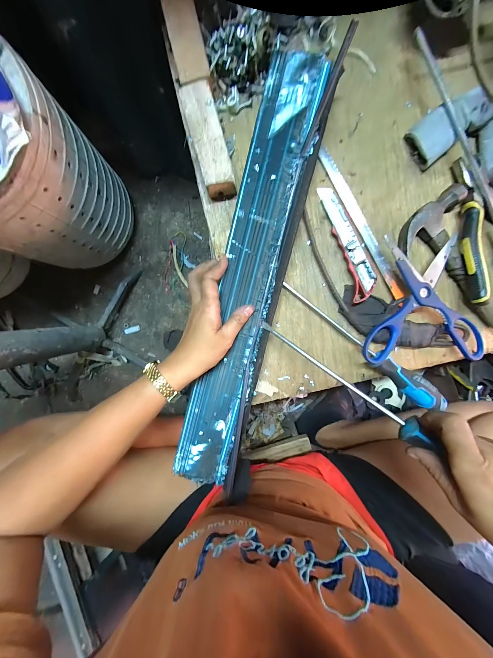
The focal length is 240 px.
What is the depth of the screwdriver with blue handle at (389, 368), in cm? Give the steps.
Edge pixels: (283, 286), (445, 408)
True span across the line of sight ≈ 28.4 cm
Span in the image = √((445 - 283)² + (408 - 286)²) = 203 px
Depth = focal length · true span / span in the image = 240 · 28.4 / 203 = 33.6 cm
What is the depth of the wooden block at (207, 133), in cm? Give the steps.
Edge pixels: (191, 83), (224, 200)
True span across the line of sight ≈ 15.7 cm
Span in the image = √((224 - 191)² + (200 - 83)²) = 122 px
Depth = focal length · true span / span in the image = 240 · 15.7 / 122 = 30.9 cm
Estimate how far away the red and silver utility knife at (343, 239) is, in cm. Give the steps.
Edge pixels: (328, 187), (366, 300)
True span across the line of sight ≈ 15.9 cm
Span in the image = √((366 - 328)² + (300 - 187)²) = 119 px
Depth = focal length · true span / span in the image = 240 · 15.9 / 119 = 32.1 cm
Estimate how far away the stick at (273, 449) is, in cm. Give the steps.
Edge pixels: (244, 459), (310, 441)
True span across the line of sight ≈ 15.2 cm
Span in the image = √((310 - 244)² + (459 - 441)²) = 68 px
Depth = focal length · true span / span in the image = 240 · 15.2 / 68 = 53.6 cm
